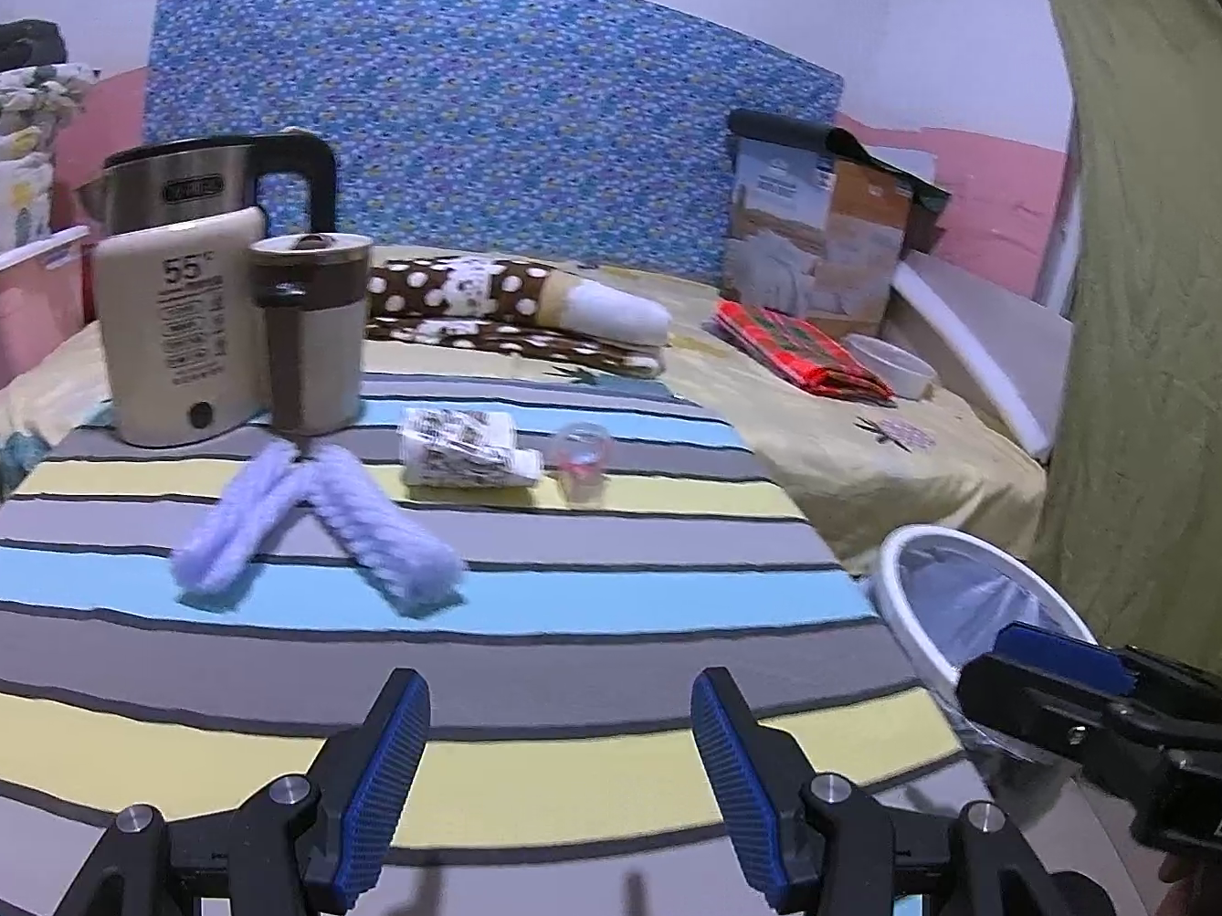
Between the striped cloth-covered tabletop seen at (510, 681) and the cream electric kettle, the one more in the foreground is the striped cloth-covered tabletop.
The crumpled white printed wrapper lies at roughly 0.317 metres from the camera.
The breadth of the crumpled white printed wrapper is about 0.069 metres.
